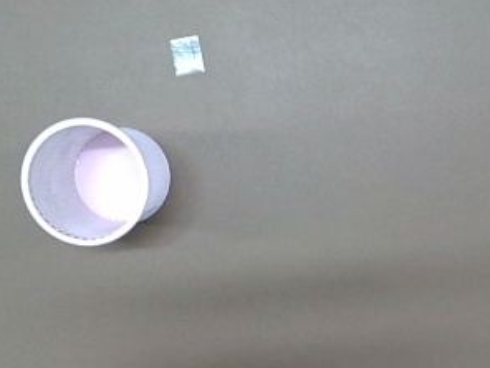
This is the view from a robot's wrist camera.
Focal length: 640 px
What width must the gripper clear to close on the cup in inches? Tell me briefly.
Somewhere near 4.2 in.
